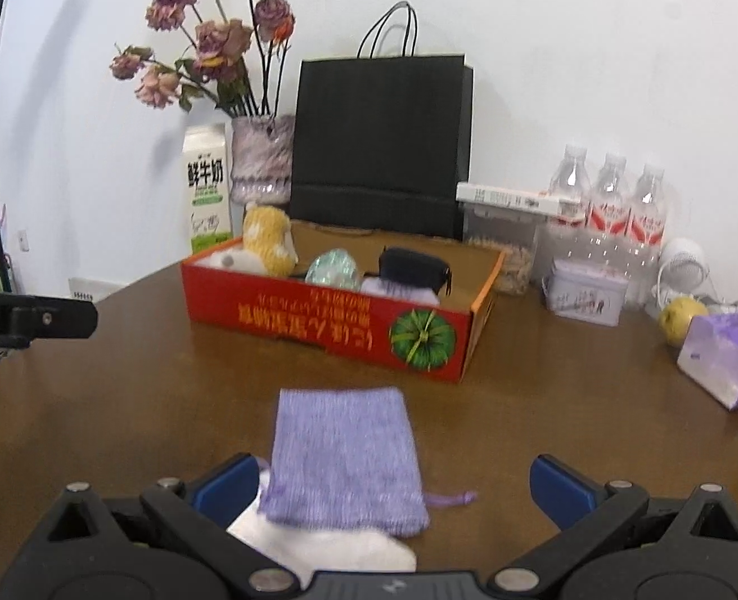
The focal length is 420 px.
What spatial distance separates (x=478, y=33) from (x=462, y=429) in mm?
581

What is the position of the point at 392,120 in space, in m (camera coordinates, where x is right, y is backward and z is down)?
(0.028, -0.535, -0.246)

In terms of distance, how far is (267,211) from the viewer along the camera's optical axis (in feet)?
1.68

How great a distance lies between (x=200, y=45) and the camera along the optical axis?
0.48m

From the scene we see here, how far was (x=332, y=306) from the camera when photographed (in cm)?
37.6

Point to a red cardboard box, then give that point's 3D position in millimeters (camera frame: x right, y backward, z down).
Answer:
(332, 332), at (-34, -388, 30)

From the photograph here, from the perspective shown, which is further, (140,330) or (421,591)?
(140,330)

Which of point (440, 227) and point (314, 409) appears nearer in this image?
point (314, 409)

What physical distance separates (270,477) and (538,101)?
0.61m

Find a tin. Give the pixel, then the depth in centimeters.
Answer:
(586, 289), 48.7 centimeters

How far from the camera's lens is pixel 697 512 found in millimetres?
57

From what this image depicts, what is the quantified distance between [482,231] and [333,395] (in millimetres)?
334

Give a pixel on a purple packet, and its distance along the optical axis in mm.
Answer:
[732,358], 313 mm

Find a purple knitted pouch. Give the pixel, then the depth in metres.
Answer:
(343, 459), 0.261 metres

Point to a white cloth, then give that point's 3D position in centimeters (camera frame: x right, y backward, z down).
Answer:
[332,549], at (-2.1, -18.8, 12.7)

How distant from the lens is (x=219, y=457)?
0.866 ft

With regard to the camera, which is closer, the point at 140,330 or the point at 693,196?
the point at 140,330

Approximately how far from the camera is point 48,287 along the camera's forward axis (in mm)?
1238

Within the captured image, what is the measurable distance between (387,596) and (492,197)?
0.50m

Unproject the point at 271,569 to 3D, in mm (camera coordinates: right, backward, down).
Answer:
(-16, -54, 41)

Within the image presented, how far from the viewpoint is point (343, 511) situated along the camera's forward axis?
20.8 cm

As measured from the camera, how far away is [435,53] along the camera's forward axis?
0.58 metres

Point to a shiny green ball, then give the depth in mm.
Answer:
[332, 269], 446 mm
